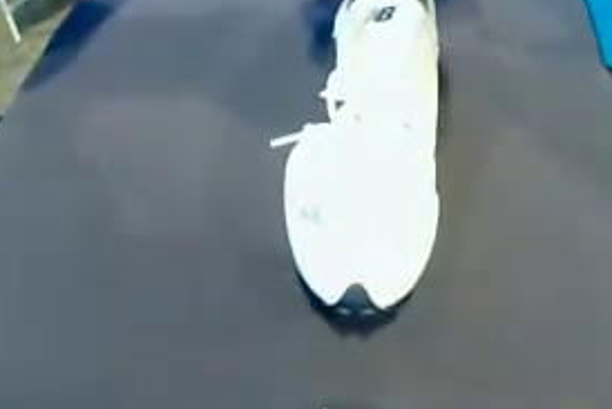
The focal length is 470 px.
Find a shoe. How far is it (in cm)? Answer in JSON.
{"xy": [358, 186], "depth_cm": 26.6}
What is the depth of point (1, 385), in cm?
28.2
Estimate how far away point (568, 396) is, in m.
0.309
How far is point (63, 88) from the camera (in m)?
0.387
